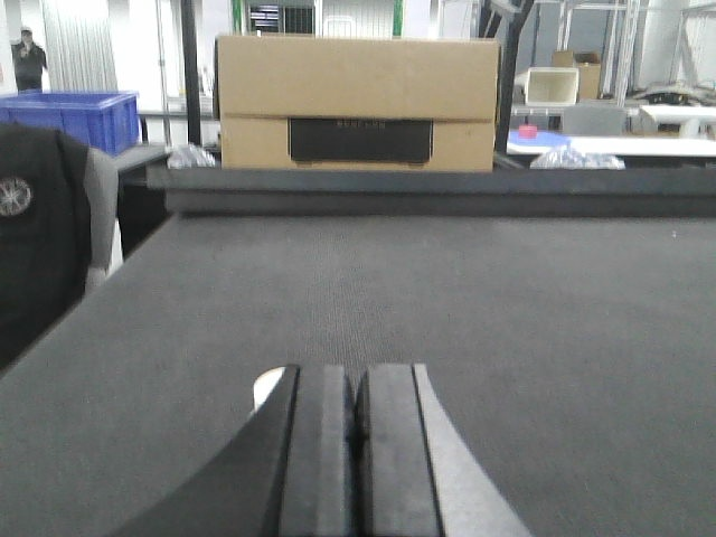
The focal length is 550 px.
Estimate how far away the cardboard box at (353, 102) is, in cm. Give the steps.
Real size ≈ 44.7 cm
Edges: (221, 101), (495, 105)
Size in the image = √((495 − 221)² + (105 − 101)²) = 274 px
Distance from the camera = focal length × real size ÷ size in the image = 550 × 44.7 ÷ 274 = 89.7 cm
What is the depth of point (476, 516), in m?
0.07
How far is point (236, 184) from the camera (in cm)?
89.4
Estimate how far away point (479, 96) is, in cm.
91.0
